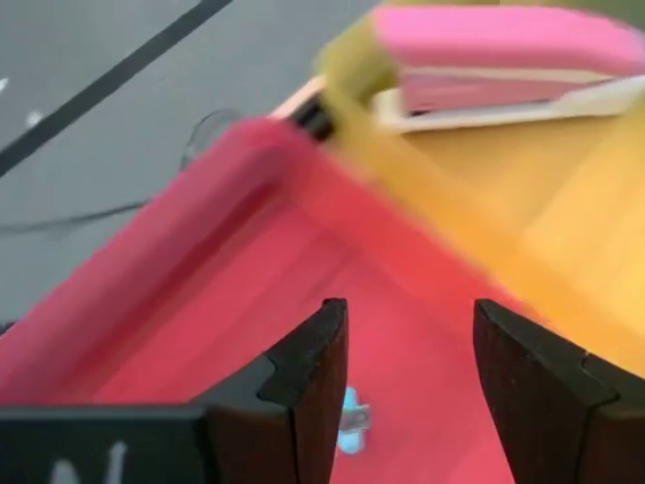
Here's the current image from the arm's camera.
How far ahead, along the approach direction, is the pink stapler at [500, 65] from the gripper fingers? It's 14.8 cm.
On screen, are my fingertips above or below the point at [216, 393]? In the photo, the fingertips are above the point at [216, 393].
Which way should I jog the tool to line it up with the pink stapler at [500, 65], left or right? Confirmed: right.
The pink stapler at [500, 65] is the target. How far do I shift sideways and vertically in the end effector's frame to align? Move 5.5 cm right and 6.7 cm up.
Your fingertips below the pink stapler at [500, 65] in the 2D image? Yes.
